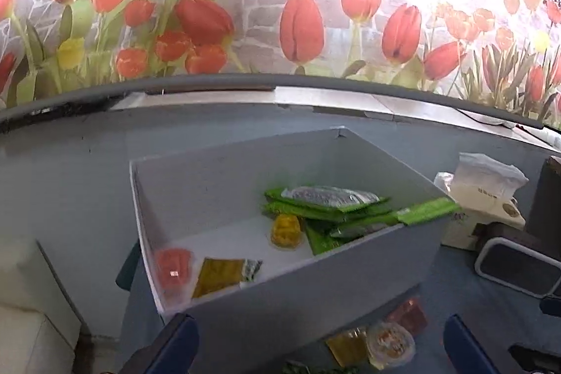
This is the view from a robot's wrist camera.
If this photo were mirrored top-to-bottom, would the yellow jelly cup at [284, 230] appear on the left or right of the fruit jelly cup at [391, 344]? Left.
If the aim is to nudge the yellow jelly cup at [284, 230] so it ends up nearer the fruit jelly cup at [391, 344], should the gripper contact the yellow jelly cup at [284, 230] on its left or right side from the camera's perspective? Left.
